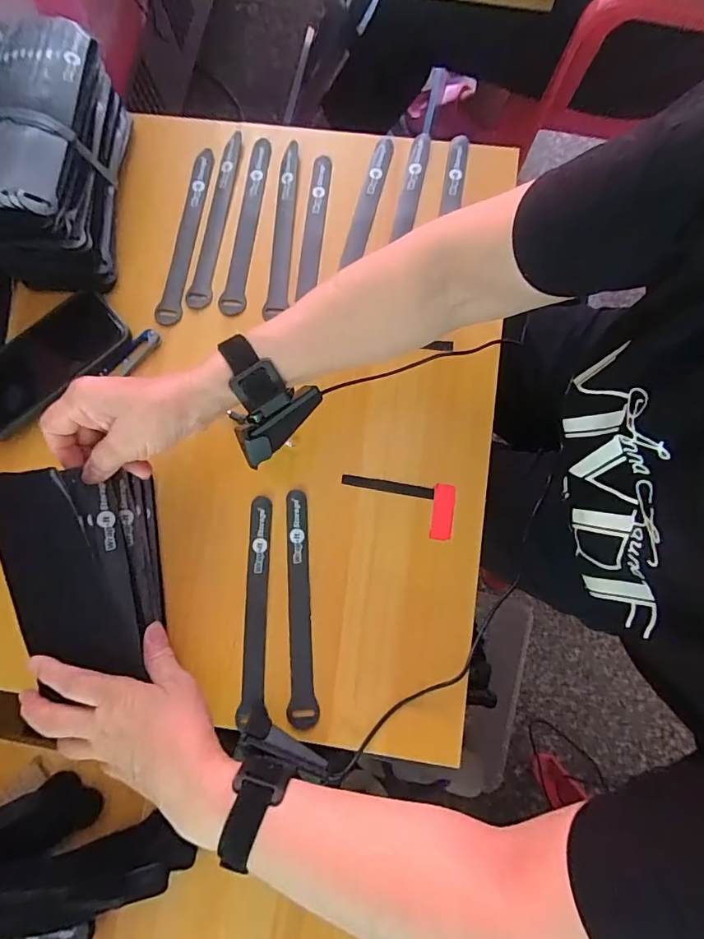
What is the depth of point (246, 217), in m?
0.475
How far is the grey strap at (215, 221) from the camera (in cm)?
47.9
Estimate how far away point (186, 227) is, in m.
0.472
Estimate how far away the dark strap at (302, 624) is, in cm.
41.2
